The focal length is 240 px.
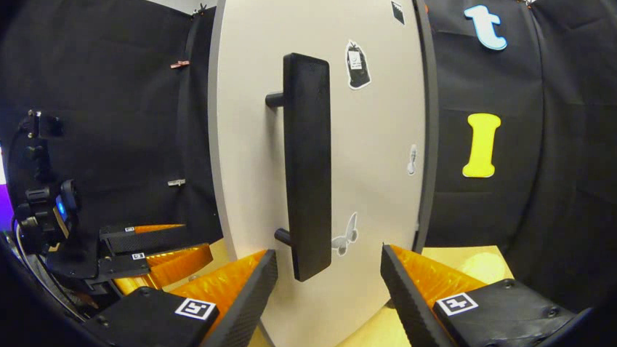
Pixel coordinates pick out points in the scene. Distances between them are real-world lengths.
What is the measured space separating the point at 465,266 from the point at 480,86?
0.771m

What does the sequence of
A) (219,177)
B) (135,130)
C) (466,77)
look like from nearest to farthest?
(219,177)
(466,77)
(135,130)

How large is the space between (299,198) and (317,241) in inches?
1.67

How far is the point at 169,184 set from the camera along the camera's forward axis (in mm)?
965

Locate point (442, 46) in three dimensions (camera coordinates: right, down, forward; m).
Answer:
(0.546, -0.567, 0.693)

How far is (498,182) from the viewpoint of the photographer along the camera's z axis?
764 millimetres

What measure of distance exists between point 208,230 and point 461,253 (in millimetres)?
1127

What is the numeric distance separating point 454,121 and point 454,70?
9.44 inches

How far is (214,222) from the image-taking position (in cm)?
106.4

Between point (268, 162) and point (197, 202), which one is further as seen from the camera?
point (197, 202)

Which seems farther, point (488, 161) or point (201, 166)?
point (201, 166)

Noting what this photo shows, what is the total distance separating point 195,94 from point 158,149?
34.0 centimetres

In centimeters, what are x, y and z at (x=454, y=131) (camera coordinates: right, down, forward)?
(58.4, -17.5, 78.3)

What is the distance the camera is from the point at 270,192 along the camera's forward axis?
0.149 m

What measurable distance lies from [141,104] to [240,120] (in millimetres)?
1072

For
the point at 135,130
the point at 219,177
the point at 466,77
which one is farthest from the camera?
the point at 135,130

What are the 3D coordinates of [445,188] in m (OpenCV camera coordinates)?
(0.568, 0.086, 0.856)

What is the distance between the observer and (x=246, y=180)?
0.134 meters

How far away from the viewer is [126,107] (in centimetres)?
81.4

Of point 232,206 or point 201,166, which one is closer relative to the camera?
point 232,206

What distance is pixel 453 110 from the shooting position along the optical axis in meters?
0.761

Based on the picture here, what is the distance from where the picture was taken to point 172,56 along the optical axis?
888 millimetres

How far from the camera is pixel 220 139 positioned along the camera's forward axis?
0.117 meters
